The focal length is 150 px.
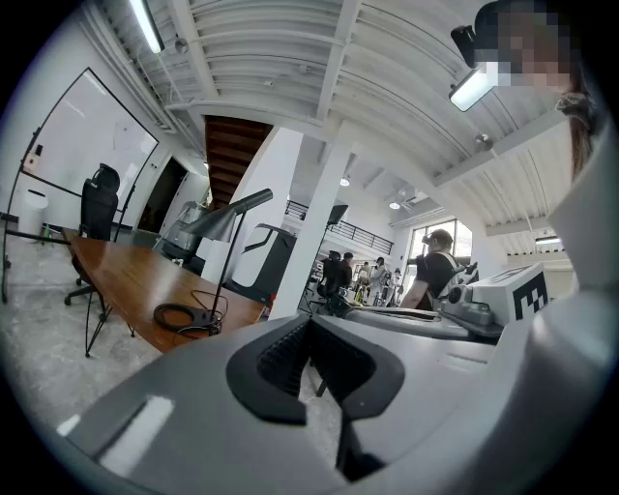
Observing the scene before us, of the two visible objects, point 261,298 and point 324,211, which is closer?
point 324,211

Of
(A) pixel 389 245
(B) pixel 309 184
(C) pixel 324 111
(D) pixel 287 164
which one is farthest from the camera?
(A) pixel 389 245

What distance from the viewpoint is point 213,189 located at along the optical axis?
2.912 meters

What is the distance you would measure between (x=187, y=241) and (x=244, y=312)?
7.903 ft

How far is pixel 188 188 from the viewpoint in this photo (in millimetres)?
3245

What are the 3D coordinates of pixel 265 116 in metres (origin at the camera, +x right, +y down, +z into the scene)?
(-0.573, -1.729, 1.531)

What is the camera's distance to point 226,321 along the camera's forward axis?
1.625 feet

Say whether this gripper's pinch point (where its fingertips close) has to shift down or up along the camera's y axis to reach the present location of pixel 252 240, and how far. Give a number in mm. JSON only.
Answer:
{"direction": "up", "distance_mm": 121}

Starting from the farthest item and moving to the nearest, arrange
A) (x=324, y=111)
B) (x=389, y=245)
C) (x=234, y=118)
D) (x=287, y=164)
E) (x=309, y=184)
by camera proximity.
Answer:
(x=389, y=245), (x=309, y=184), (x=287, y=164), (x=234, y=118), (x=324, y=111)

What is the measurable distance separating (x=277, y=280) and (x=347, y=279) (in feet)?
4.728

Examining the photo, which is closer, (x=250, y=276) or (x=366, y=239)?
(x=250, y=276)

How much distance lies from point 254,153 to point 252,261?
1953 mm

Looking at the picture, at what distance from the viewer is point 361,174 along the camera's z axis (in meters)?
6.841

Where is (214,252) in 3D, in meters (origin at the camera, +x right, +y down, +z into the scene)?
(-1.020, 0.078, 1.424)

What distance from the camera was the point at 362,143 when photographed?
5.115 feet

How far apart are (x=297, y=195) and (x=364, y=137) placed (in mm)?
6383

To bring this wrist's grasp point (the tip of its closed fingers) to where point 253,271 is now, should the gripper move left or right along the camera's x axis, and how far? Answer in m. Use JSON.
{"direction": "left", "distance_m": 0.656}

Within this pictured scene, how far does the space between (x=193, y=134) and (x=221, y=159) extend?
0.930 meters

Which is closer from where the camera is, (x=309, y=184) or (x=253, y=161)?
(x=253, y=161)

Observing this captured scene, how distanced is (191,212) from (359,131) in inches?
116.64

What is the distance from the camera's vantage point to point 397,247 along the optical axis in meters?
7.992

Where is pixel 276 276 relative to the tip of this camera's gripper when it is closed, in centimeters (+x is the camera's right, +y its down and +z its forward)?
(-38.6, 30.4, 155.7)

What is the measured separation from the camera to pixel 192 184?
10.760ft

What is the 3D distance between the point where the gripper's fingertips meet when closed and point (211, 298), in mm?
733

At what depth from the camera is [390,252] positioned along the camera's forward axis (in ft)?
27.165

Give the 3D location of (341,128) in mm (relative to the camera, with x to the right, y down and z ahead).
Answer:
(422, -1488, 1527)

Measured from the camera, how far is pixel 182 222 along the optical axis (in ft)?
6.968
